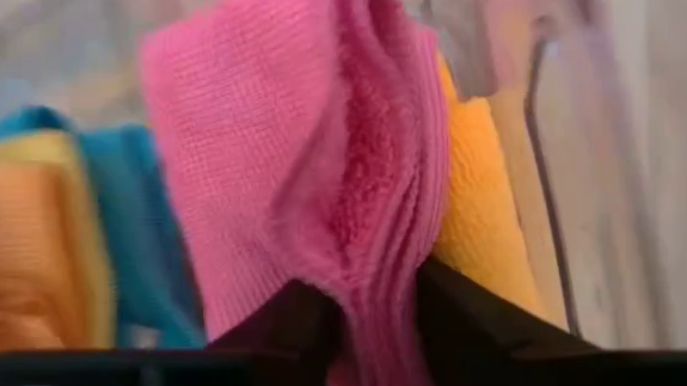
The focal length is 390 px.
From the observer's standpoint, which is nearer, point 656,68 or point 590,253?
point 656,68

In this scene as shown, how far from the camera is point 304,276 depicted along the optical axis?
0.268 feet

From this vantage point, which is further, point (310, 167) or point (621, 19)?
point (621, 19)

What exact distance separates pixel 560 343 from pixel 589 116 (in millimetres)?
105

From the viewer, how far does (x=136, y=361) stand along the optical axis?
34 millimetres

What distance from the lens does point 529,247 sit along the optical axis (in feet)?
0.491

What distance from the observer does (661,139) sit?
0.424 ft

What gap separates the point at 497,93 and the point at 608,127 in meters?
0.039

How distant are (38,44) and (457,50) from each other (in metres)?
0.224

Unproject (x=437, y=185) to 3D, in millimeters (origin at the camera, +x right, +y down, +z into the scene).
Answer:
(21, -2, 86)

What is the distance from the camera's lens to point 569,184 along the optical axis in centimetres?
14.2

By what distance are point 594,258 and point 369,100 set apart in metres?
0.116

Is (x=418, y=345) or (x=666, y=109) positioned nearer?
(x=418, y=345)

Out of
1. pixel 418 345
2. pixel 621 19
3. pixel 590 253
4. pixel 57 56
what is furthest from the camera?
pixel 57 56

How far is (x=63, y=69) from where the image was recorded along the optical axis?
21.3 centimetres

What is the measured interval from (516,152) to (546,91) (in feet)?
0.076

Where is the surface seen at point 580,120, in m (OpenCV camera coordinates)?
(0.083, -0.026, 0.136)

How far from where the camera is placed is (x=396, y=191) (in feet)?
0.273

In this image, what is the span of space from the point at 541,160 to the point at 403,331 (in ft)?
0.310

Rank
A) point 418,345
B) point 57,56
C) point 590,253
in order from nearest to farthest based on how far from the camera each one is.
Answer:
point 418,345
point 590,253
point 57,56

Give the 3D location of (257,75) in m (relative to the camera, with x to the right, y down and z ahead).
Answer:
(-0.020, -0.027, 0.092)

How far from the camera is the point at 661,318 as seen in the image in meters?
0.142

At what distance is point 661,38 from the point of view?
12.3 centimetres
